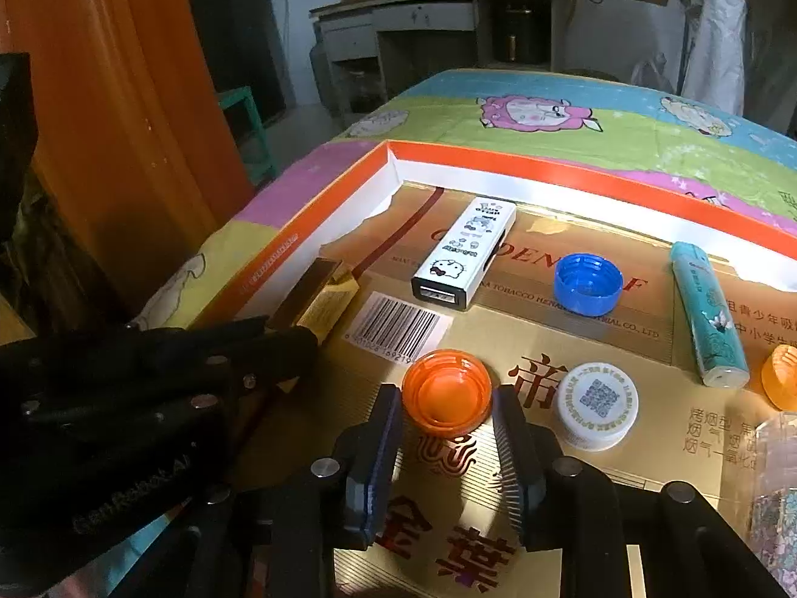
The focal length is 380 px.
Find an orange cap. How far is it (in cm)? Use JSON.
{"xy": [448, 393], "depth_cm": 13.0}
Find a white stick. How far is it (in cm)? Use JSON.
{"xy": [466, 262], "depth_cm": 16.4}
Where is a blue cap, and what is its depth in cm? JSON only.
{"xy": [588, 285], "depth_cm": 15.9}
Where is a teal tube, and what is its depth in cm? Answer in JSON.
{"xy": [710, 317], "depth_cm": 13.1}
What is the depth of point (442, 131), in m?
0.309
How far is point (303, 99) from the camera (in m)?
2.366
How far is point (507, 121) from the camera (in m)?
0.315
